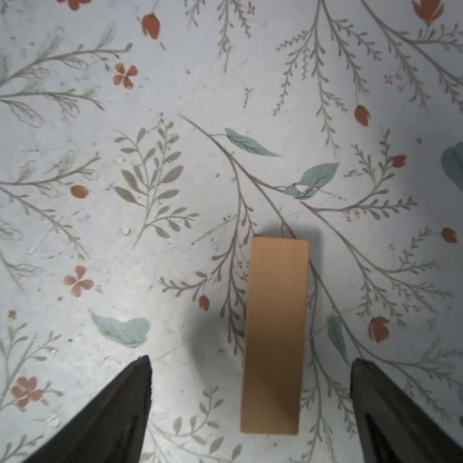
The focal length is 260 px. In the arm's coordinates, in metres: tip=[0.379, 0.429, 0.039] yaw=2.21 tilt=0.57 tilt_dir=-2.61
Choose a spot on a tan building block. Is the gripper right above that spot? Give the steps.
Tan building block: at (274, 333)
Spot straight below the gripper: (255, 365)
Gap right in the picture ≈ 0.008 m
Gap up in the picture ≈ 0.011 m
Picture right, in the arm's axes = (cos(yaw), sin(yaw)) = (cos(2.21), sin(2.21)) = (-0.597, 0.803)
Picture up, in the arm's axes = (-sin(yaw), cos(yaw)) = (-0.803, -0.597)
Move = gap right · picture right + gap up · picture up = 0.008 · (-0.597, 0.803) + 0.011 · (-0.803, -0.597) = (-0.014, 0.000) m
Target = tip + move = (0.379, 0.429) + (-0.014, 0.000) = (0.365, 0.429) m
Distance to move = √((-0.014)² + 0.000²) = 0.014 m
Lined up (within 0.02 m)? 0.014 < 0.02, so yes
